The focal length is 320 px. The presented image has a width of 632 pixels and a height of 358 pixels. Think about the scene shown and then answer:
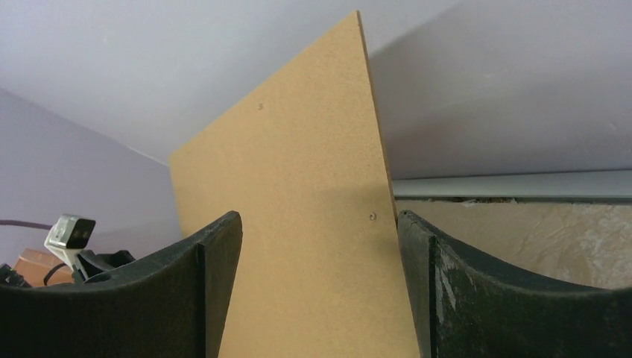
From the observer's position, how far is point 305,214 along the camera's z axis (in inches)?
8.41

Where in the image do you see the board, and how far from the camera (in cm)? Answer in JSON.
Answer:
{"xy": [298, 224], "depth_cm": 22.1}

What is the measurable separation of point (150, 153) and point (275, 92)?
0.645 meters

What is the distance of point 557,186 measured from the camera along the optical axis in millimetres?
244

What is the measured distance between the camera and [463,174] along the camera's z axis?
1.038 feet

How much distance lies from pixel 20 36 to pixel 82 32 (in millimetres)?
138

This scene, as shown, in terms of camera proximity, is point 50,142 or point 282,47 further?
point 50,142

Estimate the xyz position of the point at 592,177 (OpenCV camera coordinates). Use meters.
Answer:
(0.194, -0.005, 0.229)

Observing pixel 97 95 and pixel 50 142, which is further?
pixel 50 142

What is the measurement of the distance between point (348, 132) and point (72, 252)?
43.1cm

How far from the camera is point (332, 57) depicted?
0.176m

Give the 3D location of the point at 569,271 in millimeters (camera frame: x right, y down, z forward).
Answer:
(165, 58, 214)

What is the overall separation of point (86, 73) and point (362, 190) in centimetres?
44.2

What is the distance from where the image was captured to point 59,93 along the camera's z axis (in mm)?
547

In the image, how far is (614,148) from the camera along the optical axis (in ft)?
0.702

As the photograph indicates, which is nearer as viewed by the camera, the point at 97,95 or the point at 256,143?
the point at 256,143

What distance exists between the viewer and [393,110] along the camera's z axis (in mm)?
259

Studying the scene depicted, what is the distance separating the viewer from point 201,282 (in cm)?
9.8
